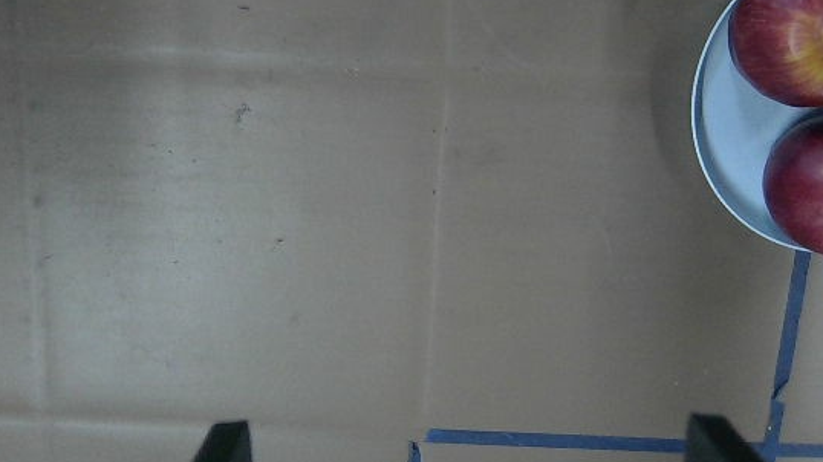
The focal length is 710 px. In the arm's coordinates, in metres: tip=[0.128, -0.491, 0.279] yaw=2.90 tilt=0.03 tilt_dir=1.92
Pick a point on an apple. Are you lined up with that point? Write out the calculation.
Apple: at (811, 25)
Where the gripper would land: (428, 220)
Gap right in the image ≈ 0.186 m
Gap up in the image ≈ 0.105 m
Image right, in the arm's axes = (cos(yaw), sin(yaw)) = (cos(2.90), sin(2.90)) = (-0.971, 0.239)
Image up, in the arm's axes = (-sin(yaw), cos(yaw)) = (-0.239, -0.971)
Move = gap right × image right + gap up × image up = 0.186 × (-0.971, 0.239) + 0.105 × (-0.239, -0.971) = (-0.206, -0.058) m
Goal = tip + move = (0.128, -0.491) + (-0.206, -0.058) = (-0.078, -0.549) m
Distance to move = √((-0.206)² + (-0.058)²) = 0.214 m
Lined up (within 0.02 m)? 0.214 ≥ 0.02, so no
